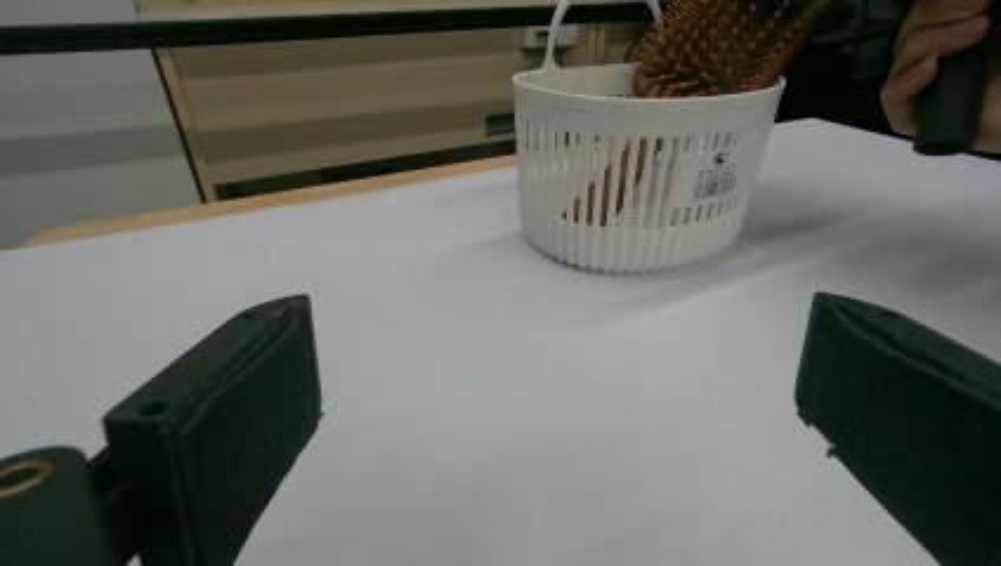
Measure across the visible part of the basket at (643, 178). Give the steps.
Actual span: about 14.9 cm
Opposite edges: (516, 112), (750, 199)
Span in pixels = sqrt((750 - 516)^2 + (199 - 112)^2) = 250 px
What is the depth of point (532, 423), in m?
0.20
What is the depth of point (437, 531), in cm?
16.4
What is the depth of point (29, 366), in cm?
23.8
